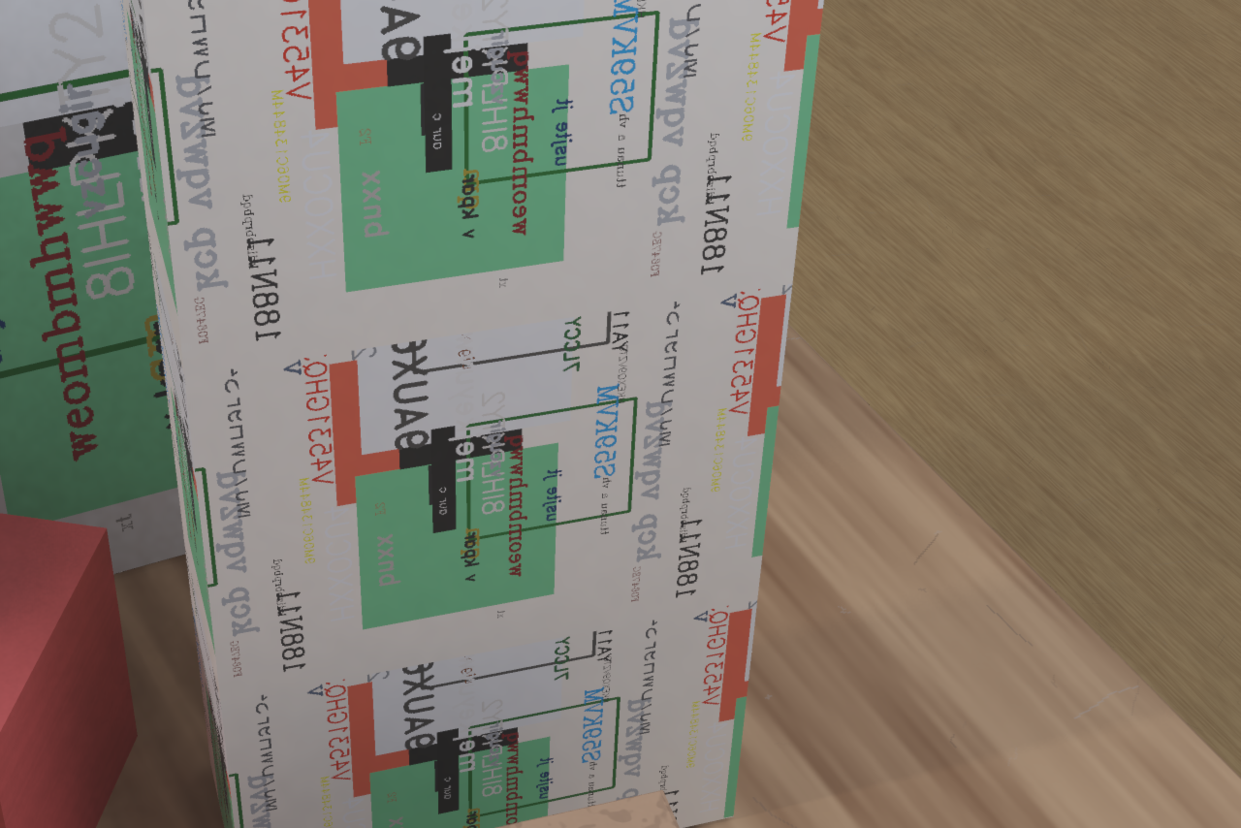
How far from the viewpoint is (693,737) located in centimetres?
36.1

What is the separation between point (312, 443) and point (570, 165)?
54 mm

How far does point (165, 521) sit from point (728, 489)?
0.456ft

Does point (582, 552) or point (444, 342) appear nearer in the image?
point (444, 342)

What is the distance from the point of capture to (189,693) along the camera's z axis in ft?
1.302

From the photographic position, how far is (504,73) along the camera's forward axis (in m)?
0.270

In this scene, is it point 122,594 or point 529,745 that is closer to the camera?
point 529,745

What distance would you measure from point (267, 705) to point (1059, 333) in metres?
1.815

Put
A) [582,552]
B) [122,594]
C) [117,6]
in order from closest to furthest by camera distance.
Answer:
1. [582,552]
2. [117,6]
3. [122,594]

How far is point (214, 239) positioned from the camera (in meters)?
0.272

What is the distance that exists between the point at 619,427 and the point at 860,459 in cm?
15.4

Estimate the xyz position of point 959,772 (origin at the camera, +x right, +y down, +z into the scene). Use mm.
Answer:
(62, 65, 390)

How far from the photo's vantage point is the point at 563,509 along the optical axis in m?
0.320

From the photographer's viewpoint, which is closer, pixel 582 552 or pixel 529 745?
pixel 582 552

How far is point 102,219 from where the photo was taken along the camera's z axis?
0.371 meters

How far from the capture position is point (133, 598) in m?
0.416

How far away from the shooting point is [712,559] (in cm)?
33.6

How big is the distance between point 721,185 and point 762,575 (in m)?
0.152

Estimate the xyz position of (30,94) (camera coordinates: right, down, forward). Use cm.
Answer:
(-9.7, -5.2, 35.1)

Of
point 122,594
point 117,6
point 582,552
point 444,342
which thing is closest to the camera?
point 444,342

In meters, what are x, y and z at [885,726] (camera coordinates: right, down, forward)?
(0.049, 0.058, 0.398)

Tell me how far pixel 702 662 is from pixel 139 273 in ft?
0.403

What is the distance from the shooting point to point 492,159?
10.92 inches
